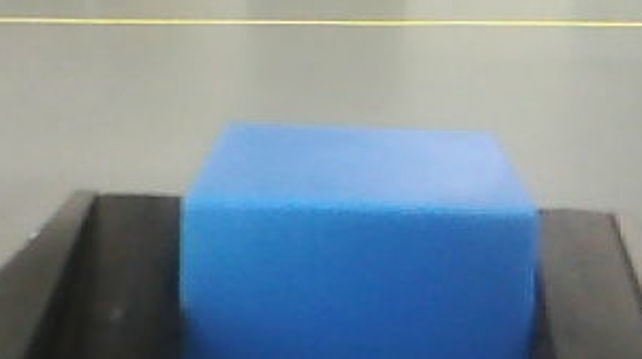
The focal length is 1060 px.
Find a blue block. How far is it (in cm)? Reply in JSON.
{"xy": [360, 257], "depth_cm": 9.3}
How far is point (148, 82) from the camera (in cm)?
340.6
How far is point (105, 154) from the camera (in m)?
2.832
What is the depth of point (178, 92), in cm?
331.1
